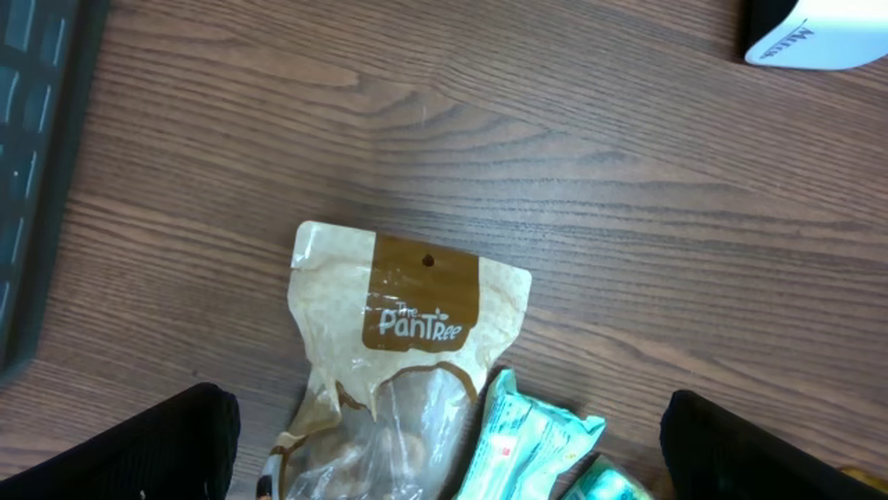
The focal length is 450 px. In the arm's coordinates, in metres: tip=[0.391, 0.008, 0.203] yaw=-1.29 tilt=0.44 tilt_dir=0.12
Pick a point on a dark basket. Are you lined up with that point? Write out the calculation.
Dark basket: at (35, 167)
Where the gripper would land: (422, 306)
Offset right in the image ≈ -0.216 m
Offset up in the image ≈ 0.076 m
Image right, in the arm's axes = (cos(yaw), sin(yaw)) = (cos(-1.29), sin(-1.29)) = (0.277, -0.961)
Image up, in the arm's axes = (-sin(yaw), cos(yaw)) = (0.961, 0.277)
Move = offset right × image right + offset up × image up = -0.216 × (0.277, -0.961) + 0.076 × (0.961, 0.277) = (0.013, 0.229) m
Target = tip + move = (0.391, 0.008) + (0.013, 0.229) = (0.404, 0.237) m
Distance to move = √(0.013² + 0.229²) = 0.229 m
Lined up (within 0.02 m)? 0.229 ≥ 0.02, so no
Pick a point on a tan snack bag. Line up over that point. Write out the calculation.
Tan snack bag: at (410, 313)
Where the gripper would land: (422, 306)
Offset right in the image ≈ -0.007 m
Offset up in the image ≈ -0.003 m
Image right, in the arm's axes = (cos(yaw), sin(yaw)) = (cos(-1.29), sin(-1.29)) = (0.277, -0.961)
Image up, in the arm's axes = (-sin(yaw), cos(yaw)) = (0.961, 0.277)
Move = offset right × image right + offset up × image up = -0.007 × (0.277, -0.961) + (-0.003) × (0.961, 0.277) = (-0.005, 0.006) m
Target = tip + move = (0.391, 0.008) + (-0.005, 0.006) = (0.386, 0.014) m
Distance to move = √((-0.005)² + 0.006²) = 0.008 m
Already lined up (within 0.02 m)? 0.008 < 0.02, so yes
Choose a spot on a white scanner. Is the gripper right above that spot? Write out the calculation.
White scanner: at (819, 35)
Where the gripper would land: (422, 306)
Offset right in the image ≈ 0.241 m
Offset up in the image ≈ 0.165 m
Image right, in the arm's axes = (cos(yaw), sin(yaw)) = (cos(-1.29), sin(-1.29)) = (0.277, -0.961)
Image up, in the arm's axes = (-sin(yaw), cos(yaw)) = (0.961, 0.277)
Move = offset right × image right + offset up × image up = 0.241 × (0.277, -0.961) + 0.165 × (0.961, 0.277) = (0.225, -0.186) m
Target = tip + move = (0.391, 0.008) + (0.225, -0.186) = (0.616, -0.178) m
Distance to move = √(0.225² + (-0.186)²) = 0.292 m
Lined up (within 0.02 m)? 0.292 ≥ 0.02, so no
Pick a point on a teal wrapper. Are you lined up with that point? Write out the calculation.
Teal wrapper: at (534, 445)
Where the gripper would land: (422, 306)
Offset right in the image ≈ 0.071 m
Offset up in the image ≈ -0.089 m
Image right, in the arm's axes = (cos(yaw), sin(yaw)) = (cos(-1.29), sin(-1.29)) = (0.277, -0.961)
Image up, in the arm's axes = (-sin(yaw), cos(yaw)) = (0.961, 0.277)
Move = offset right × image right + offset up × image up = 0.071 × (0.277, -0.961) + (-0.089) × (0.961, 0.277) = (-0.066, -0.093) m
Target = tip + move = (0.391, 0.008) + (-0.066, -0.093) = (0.325, -0.085) m
Distance to move = √((-0.066)² + (-0.093)²) = 0.114 m
Lined up (within 0.02 m)? 0.114 ≥ 0.02, so no
